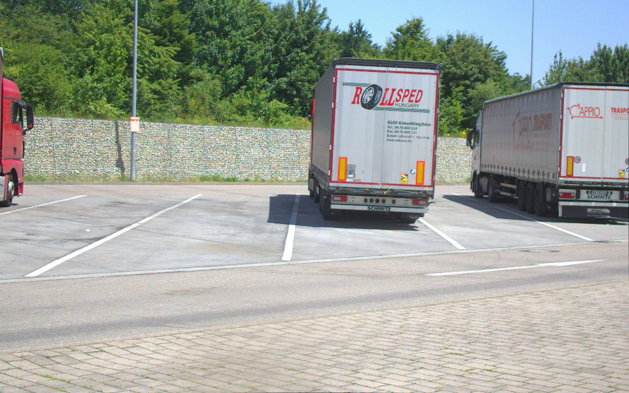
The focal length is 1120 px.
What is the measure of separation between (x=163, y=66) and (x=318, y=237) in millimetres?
30913

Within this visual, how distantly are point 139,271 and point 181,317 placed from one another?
580 cm

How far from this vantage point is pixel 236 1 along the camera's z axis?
190ft

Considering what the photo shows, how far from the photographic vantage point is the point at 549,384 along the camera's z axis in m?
7.63

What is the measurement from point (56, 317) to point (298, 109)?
160 feet

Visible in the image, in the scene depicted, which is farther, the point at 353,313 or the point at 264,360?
the point at 353,313

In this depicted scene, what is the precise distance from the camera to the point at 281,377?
7.56m

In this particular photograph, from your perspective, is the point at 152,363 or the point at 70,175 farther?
the point at 70,175

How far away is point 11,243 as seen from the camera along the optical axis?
65.3 ft

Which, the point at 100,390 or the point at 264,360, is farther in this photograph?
the point at 264,360

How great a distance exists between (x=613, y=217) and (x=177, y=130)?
73.0 ft

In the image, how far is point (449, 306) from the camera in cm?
1132

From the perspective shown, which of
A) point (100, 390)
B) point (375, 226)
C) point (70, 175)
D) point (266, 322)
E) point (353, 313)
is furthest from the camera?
point (70, 175)

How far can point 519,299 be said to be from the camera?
1212cm

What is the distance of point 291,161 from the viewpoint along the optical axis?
55131 mm

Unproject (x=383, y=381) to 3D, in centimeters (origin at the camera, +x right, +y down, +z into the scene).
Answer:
(48, 128, 762)

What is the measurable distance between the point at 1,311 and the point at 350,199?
15.9 meters

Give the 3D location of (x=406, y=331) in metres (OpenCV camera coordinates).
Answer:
(0.83, 1.22, 9.86)

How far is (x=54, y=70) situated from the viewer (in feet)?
160

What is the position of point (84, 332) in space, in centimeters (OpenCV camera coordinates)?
(-205, 125, 1009)

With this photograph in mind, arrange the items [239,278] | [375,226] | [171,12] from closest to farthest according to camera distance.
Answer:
[239,278] → [375,226] → [171,12]

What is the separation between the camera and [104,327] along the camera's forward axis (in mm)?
10426

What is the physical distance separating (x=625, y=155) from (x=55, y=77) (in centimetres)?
2637
